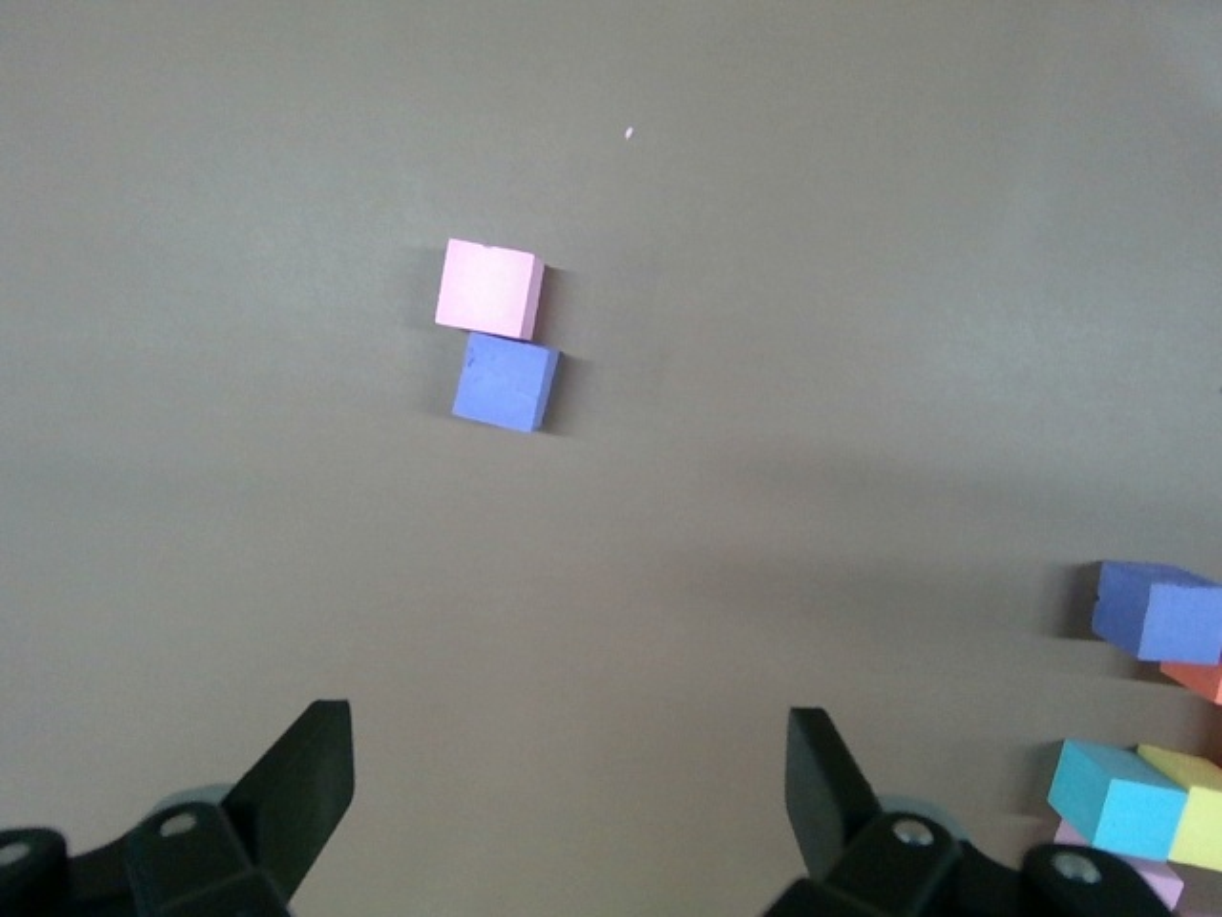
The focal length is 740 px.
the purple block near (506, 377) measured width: 6.3 centimetres
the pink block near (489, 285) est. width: 6.8 centimetres
